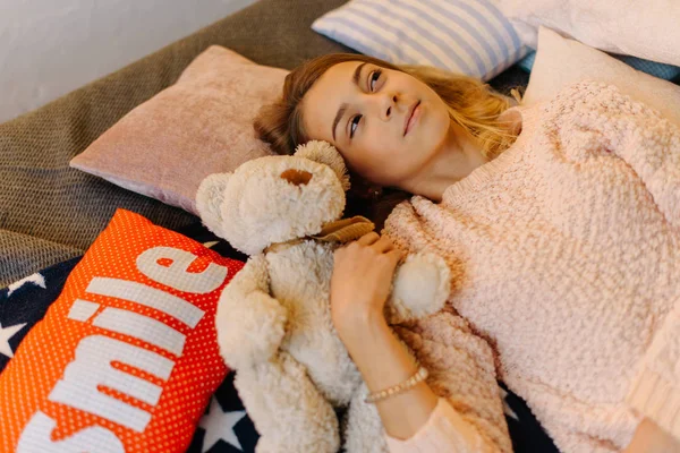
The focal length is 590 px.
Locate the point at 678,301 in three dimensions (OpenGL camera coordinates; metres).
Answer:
(0.53, -0.12, -0.93)

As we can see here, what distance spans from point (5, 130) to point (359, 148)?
0.85 meters

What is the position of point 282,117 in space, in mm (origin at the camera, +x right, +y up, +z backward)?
(-119, 227, -1230)

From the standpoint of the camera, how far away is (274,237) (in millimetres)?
875

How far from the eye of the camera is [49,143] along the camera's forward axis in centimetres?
134

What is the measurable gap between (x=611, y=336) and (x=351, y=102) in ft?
1.94

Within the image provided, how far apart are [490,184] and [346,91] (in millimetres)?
319

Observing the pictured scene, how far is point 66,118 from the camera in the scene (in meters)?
1.39

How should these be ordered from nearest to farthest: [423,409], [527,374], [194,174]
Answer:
[423,409] < [527,374] < [194,174]

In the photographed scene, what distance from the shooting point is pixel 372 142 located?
42.4 inches

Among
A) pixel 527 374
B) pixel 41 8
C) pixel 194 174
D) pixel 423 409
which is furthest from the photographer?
pixel 41 8

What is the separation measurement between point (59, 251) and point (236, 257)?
0.34 m

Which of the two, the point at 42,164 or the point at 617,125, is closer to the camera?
the point at 617,125

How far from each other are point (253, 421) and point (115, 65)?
1.50 meters

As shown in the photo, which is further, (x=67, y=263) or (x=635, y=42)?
(x=635, y=42)

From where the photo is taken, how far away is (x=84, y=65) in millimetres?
1881

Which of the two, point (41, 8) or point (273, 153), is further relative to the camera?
point (41, 8)

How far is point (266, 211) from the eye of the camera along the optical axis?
84 centimetres

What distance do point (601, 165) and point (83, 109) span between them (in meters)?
1.16

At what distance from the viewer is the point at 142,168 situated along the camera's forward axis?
1204 mm

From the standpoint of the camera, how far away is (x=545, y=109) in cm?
115

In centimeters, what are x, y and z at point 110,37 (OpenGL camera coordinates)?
(-74, 61, -190)

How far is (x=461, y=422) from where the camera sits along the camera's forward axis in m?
0.83
